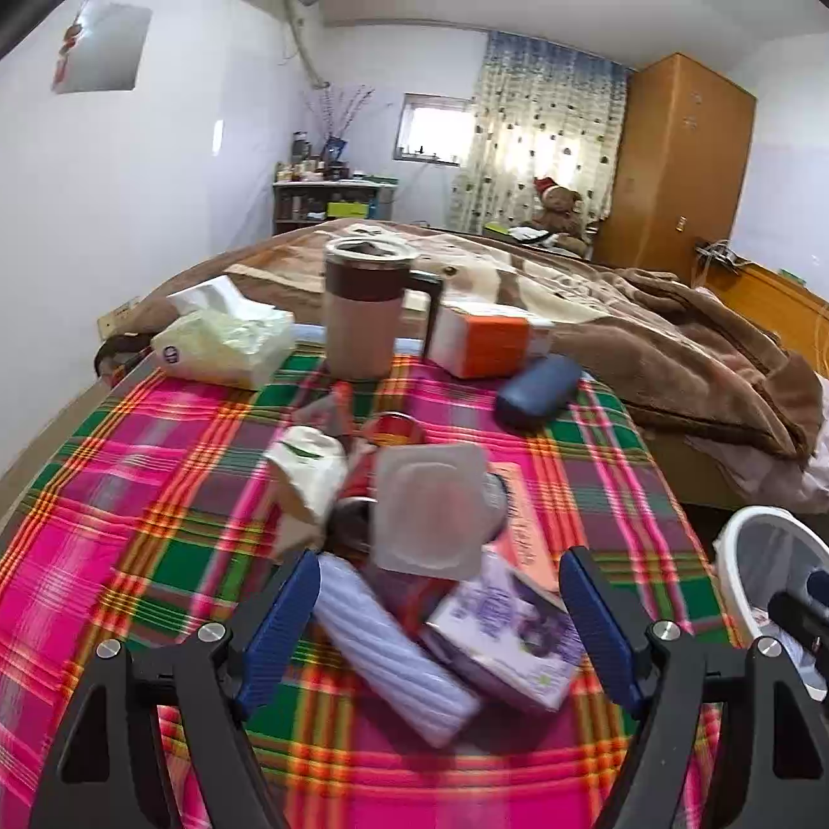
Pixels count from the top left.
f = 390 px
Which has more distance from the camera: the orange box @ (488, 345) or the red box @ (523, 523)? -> the orange box
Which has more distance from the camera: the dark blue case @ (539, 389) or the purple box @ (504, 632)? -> the dark blue case
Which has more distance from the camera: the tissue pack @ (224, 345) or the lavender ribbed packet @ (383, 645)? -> the tissue pack
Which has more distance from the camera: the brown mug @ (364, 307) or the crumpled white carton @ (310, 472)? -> the brown mug
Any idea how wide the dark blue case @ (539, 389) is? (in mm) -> 59 mm
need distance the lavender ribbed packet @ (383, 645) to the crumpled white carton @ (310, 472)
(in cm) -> 10.1 cm
